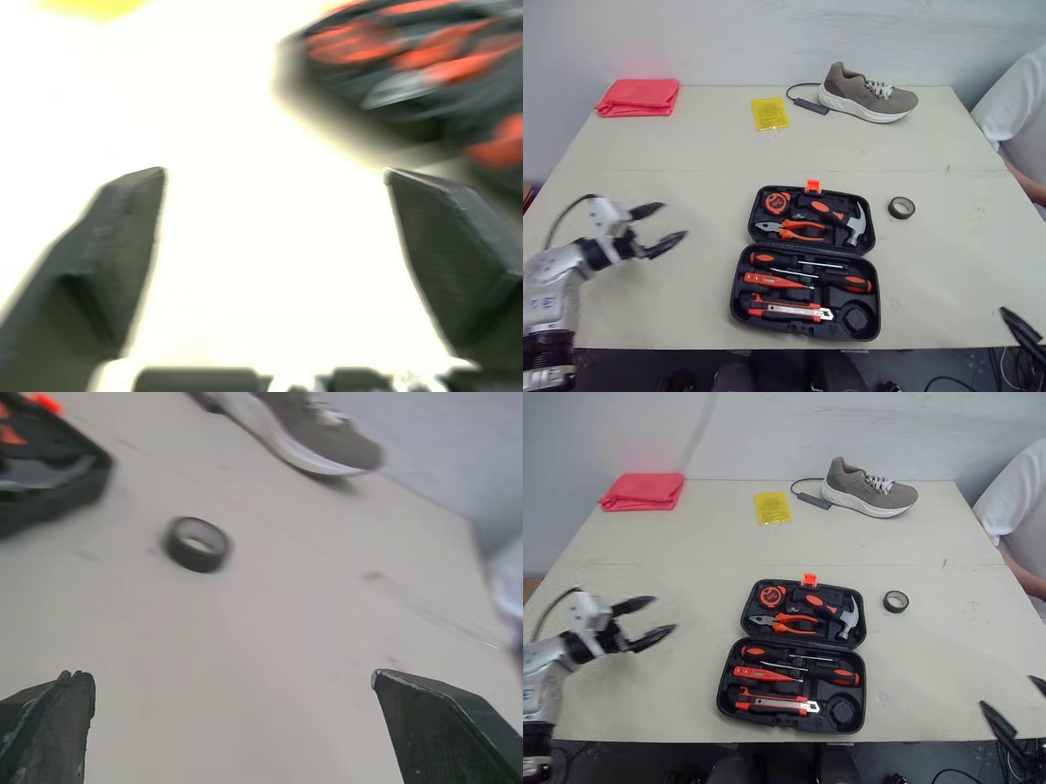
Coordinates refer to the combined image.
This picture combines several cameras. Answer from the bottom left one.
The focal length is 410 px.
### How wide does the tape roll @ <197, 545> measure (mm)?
45 mm or so.

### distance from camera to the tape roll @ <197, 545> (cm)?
Close to 27.5 cm.

